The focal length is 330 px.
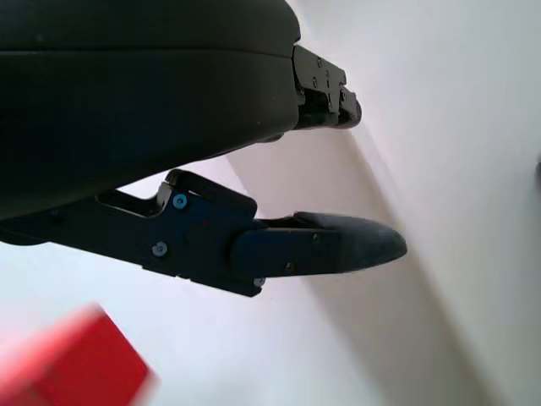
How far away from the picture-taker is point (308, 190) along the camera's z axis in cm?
41.1

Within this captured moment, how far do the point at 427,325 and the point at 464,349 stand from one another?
2.64 inches

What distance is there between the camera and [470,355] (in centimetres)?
43.0

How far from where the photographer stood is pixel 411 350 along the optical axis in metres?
0.415

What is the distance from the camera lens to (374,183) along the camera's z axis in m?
0.405

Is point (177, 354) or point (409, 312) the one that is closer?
point (177, 354)

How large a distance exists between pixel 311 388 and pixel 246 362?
87mm

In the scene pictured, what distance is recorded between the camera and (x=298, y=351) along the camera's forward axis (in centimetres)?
32.6

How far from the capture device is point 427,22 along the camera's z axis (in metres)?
0.324

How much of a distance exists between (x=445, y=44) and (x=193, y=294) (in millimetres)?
338

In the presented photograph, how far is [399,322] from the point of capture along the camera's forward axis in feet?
1.338

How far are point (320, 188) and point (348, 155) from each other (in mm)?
52

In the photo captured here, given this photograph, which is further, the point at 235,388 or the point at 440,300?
the point at 440,300

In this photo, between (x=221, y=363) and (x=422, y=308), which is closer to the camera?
(x=221, y=363)

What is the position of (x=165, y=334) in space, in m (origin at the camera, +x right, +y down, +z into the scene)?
(-0.083, 0.107, 0.262)

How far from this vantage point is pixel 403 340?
1.349 ft

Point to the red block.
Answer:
[71,363]

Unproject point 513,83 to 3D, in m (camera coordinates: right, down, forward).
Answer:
(0.229, -0.110, 0.308)
